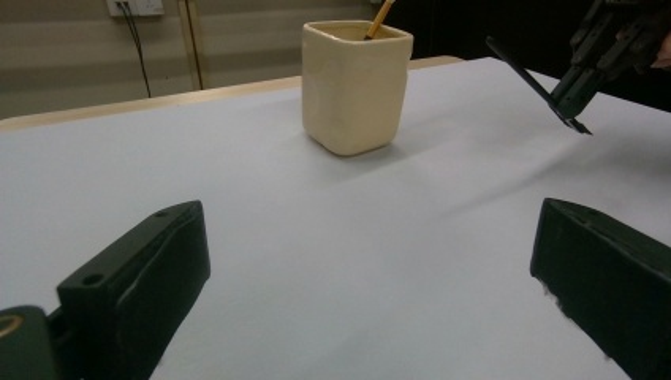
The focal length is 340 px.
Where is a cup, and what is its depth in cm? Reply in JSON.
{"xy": [355, 68], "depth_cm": 28.3}
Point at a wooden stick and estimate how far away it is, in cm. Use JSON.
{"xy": [380, 16], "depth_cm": 33.0}
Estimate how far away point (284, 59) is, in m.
1.61
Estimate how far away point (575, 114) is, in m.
0.30
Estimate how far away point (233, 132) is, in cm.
37.3
